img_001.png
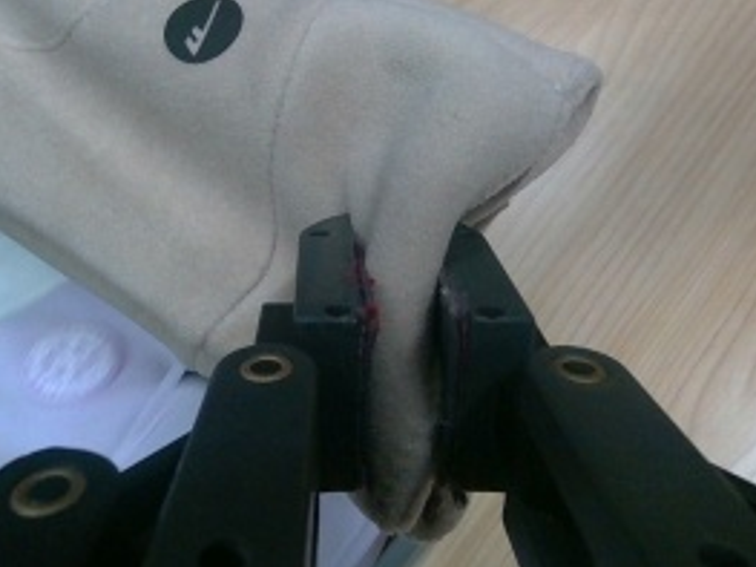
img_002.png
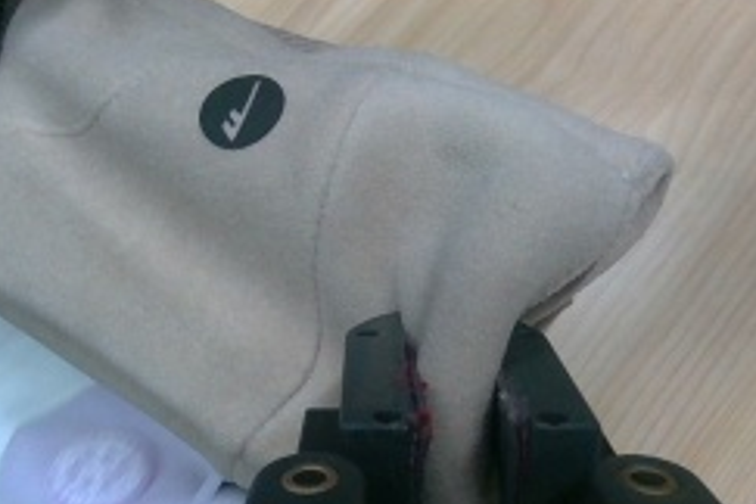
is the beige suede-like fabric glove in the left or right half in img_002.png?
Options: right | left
left
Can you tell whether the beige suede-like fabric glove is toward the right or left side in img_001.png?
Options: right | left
left
